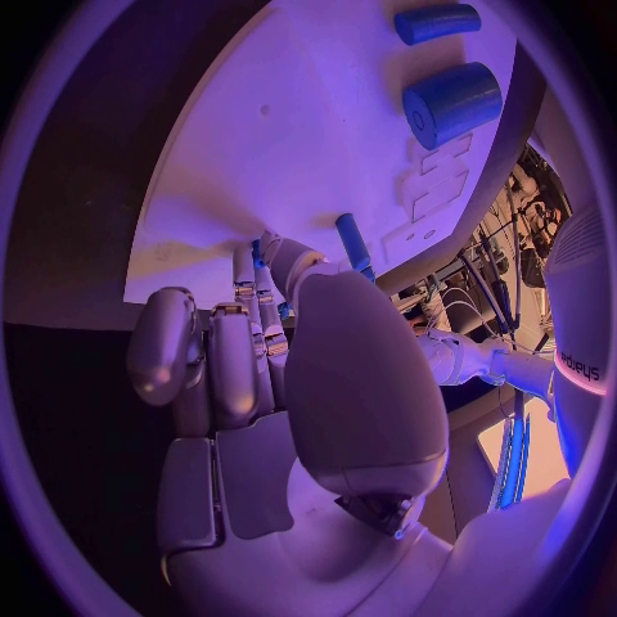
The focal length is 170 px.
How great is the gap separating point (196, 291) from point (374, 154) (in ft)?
0.66

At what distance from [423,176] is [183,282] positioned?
0.779 feet

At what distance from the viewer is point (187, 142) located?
0.06 m

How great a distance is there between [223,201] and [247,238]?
0.132ft

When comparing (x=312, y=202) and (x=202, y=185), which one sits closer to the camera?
(x=202, y=185)

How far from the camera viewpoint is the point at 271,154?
0.09 m

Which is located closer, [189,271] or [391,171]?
[391,171]

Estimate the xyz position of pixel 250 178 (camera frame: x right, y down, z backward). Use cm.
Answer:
(-3.3, -6.4, -9.3)

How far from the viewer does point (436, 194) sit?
12.7 centimetres

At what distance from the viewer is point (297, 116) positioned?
0.07 meters

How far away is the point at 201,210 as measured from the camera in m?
0.10

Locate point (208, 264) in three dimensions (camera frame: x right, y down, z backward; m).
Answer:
(-0.088, -0.033, -0.146)

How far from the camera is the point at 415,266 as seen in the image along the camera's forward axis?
16.39 inches

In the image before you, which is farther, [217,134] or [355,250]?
[355,250]

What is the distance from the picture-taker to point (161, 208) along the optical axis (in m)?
0.08

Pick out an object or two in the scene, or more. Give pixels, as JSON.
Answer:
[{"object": "small blue peg", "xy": [256, 251]}]

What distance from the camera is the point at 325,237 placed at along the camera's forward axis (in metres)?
0.17

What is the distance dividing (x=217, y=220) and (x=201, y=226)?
1.3 cm
